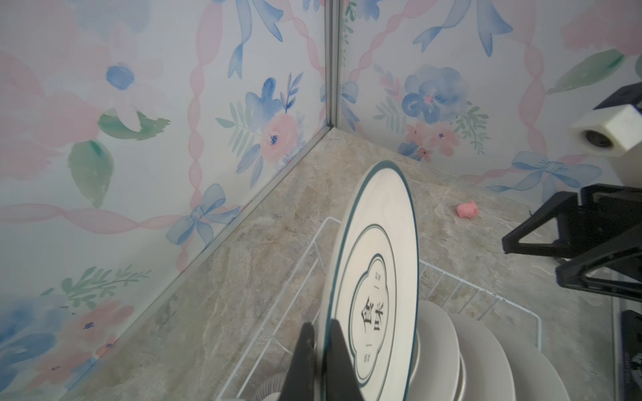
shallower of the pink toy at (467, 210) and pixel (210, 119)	Pixel (210, 119).
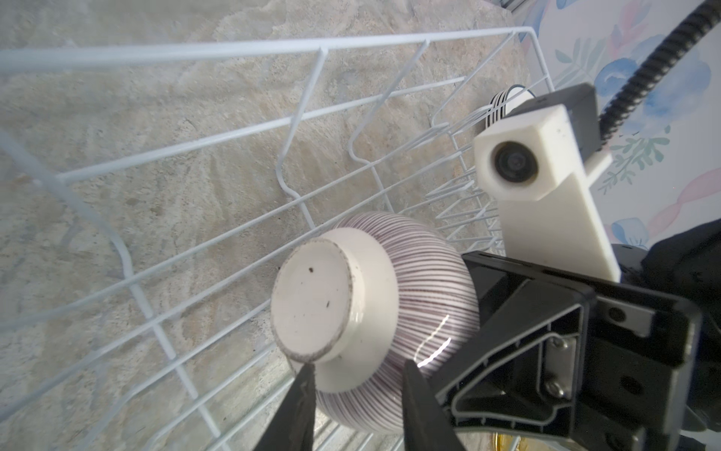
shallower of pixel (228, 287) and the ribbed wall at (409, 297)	The ribbed wall at (409, 297).
